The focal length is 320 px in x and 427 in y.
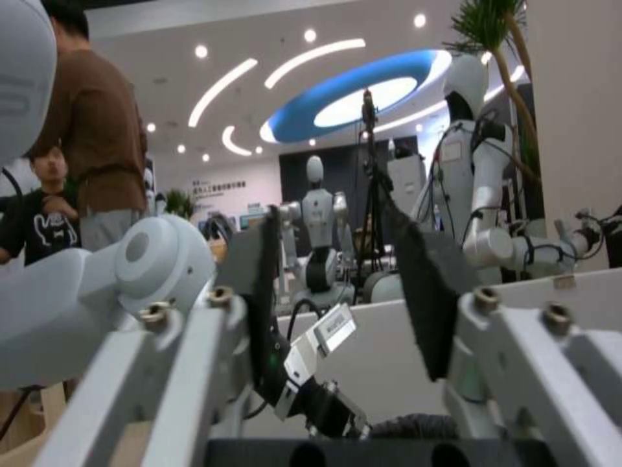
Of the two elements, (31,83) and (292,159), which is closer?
(31,83)

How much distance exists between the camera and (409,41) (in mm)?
4389

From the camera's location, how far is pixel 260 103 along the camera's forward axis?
504.9 centimetres

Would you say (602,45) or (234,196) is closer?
(602,45)

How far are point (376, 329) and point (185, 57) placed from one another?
13.072 feet

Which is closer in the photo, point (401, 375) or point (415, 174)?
point (401, 375)

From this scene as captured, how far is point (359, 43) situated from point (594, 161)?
10.747 feet

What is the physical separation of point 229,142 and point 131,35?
2.39 meters

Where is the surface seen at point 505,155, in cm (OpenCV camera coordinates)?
(63.3, -19.2, 102.7)

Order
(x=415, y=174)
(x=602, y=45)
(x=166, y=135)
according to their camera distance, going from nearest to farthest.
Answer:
(x=602, y=45), (x=415, y=174), (x=166, y=135)

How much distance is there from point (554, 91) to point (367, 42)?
9.679 feet

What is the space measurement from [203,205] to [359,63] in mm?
3365

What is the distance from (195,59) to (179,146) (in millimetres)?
2061

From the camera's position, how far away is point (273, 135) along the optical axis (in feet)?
18.76

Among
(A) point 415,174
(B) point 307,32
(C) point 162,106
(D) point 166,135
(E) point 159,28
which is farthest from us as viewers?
(D) point 166,135

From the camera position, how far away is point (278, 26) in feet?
12.22

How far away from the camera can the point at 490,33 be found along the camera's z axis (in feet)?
6.80

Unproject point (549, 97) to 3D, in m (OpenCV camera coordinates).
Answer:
(1.350, -0.583, 1.779)

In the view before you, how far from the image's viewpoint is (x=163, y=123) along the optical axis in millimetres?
4993

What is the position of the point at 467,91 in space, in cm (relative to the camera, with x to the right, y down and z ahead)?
(61.0, -42.1, 123.0)

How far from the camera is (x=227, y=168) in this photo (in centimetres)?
589.8

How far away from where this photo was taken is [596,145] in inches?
60.48

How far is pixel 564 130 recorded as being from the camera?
5.607 feet
